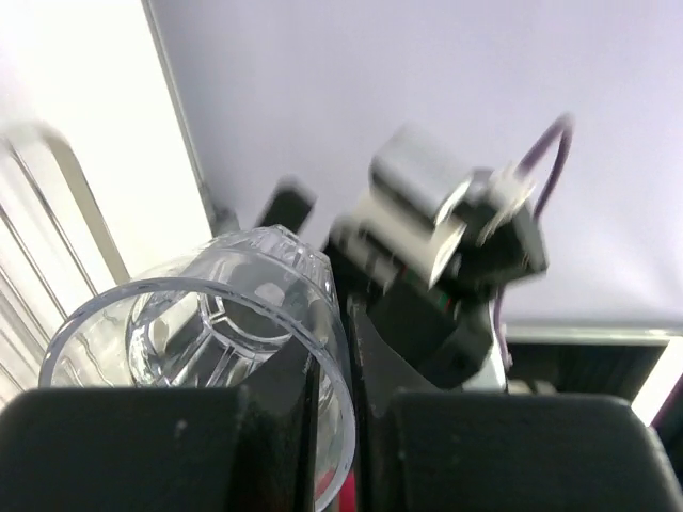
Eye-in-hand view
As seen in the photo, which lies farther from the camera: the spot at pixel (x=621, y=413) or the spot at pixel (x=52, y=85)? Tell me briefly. My answer is the spot at pixel (x=52, y=85).
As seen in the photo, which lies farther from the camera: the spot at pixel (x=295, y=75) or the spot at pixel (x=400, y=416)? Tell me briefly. My answer is the spot at pixel (x=295, y=75).
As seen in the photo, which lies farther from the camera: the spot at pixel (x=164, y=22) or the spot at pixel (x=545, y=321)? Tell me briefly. My answer is the spot at pixel (x=545, y=321).
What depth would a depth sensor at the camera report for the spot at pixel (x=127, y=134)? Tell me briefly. 0.480 m from the camera.
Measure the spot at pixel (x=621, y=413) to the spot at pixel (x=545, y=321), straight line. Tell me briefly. Straight line: 0.950 m.
